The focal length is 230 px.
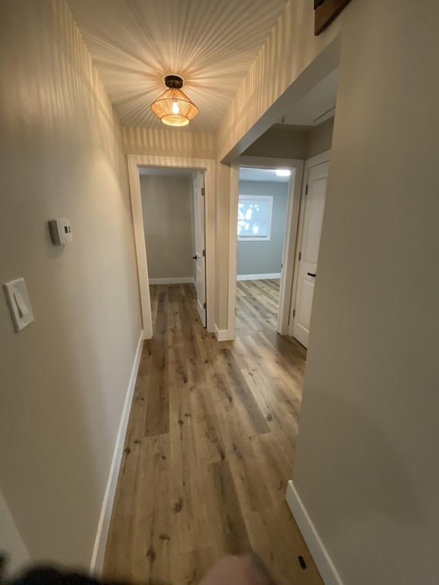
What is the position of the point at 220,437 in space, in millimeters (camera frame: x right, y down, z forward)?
(7, 1046, 1642)

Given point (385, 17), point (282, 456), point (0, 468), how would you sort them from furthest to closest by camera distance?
point (282, 456) > point (385, 17) > point (0, 468)

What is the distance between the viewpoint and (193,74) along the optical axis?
4.97 ft

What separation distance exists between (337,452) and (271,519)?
667 millimetres

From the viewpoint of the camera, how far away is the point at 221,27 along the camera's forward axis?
1140mm

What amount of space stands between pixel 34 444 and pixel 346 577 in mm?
1206

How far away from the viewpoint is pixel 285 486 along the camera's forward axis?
1.35 meters

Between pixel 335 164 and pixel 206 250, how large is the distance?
211 centimetres

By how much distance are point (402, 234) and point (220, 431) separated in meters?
1.68

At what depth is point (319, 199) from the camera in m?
2.36

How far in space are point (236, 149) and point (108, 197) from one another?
114 cm

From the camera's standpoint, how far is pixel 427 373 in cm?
55

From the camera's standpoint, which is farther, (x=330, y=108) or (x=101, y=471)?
(x=330, y=108)

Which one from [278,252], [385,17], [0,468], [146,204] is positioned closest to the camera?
[0,468]

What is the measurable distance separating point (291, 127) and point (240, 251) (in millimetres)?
3344

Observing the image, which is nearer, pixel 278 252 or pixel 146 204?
pixel 146 204

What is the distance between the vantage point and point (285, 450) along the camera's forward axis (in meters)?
1.56

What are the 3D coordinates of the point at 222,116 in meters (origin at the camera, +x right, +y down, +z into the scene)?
(0.03, -1.64, 2.13)

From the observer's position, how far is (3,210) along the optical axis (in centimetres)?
56

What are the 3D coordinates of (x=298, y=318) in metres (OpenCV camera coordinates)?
(1.02, 0.34, 2.95)

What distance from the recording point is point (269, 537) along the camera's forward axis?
1121mm

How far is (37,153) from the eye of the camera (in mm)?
730

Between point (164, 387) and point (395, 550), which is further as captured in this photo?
point (164, 387)
